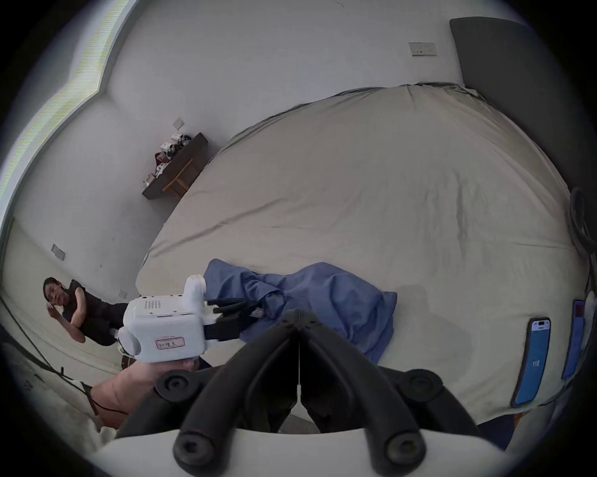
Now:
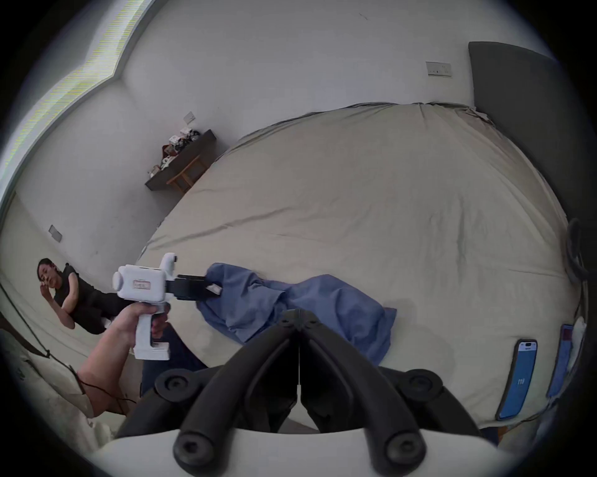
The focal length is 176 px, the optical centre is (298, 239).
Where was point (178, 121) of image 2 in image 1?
[167, 128]
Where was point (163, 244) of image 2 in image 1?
[162, 249]
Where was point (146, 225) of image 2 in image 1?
[146, 234]
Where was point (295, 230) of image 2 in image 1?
[288, 221]
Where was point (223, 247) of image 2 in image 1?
[219, 246]
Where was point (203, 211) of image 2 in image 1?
[198, 213]
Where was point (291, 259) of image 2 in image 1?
[285, 251]
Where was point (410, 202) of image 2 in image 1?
[404, 181]
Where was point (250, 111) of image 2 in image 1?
[238, 110]
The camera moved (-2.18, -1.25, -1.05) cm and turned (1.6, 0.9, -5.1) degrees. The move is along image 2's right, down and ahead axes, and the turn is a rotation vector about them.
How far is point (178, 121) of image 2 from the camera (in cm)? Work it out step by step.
Same point in image 1: (167, 128)
Lens distortion: too large to triangulate
Depth: about 139.0 cm
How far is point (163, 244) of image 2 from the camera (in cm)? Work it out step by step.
Same point in image 1: (162, 249)
Lens distortion: too large to triangulate
Depth: about 73.7 cm
